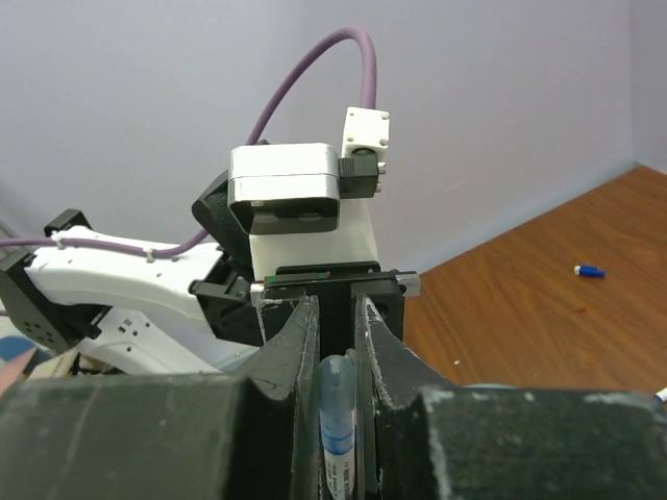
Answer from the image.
the point at column 651, row 276 vs the point at column 373, row 130 nearer camera: the point at column 373, row 130
the point at column 95, row 233 vs the point at column 576, row 286 nearer camera: the point at column 95, row 233
the point at column 345, row 227 vs the point at column 13, row 319 nearer camera: the point at column 345, row 227
estimated depth of the point at column 19, row 346: 232.1 centimeters
